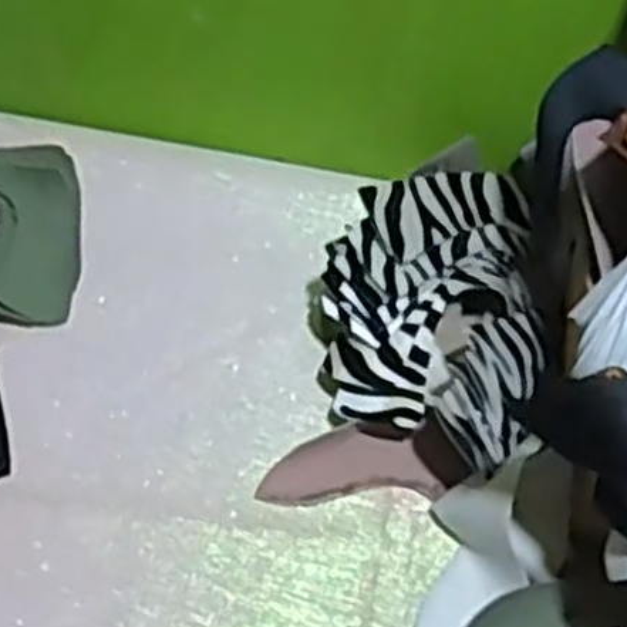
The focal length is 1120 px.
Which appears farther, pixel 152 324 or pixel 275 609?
pixel 152 324

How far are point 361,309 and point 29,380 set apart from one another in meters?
0.204

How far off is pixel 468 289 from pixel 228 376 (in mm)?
154

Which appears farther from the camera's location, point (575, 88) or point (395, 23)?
point (395, 23)

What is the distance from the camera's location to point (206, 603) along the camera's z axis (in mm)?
598

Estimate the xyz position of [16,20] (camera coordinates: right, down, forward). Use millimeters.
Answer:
(-197, -193, 749)

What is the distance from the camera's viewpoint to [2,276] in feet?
2.293

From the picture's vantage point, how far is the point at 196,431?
2.152 ft

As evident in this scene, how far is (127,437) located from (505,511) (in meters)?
0.224

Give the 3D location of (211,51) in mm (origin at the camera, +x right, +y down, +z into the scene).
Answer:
(-66, -166, 727)

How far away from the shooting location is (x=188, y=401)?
2.191 ft

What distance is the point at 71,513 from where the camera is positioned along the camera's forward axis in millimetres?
622

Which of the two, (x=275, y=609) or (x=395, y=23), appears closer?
(x=275, y=609)

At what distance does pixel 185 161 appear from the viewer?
0.762 m

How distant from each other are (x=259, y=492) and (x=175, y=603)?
8.0 centimetres

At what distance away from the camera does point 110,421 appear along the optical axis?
0.655m

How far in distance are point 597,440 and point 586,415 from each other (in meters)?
0.012

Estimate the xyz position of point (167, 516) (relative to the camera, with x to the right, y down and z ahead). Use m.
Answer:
(-0.083, 0.116, 0.624)

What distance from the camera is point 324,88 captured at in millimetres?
739

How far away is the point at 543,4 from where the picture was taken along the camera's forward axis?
0.649 meters

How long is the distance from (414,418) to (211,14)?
27.9 cm
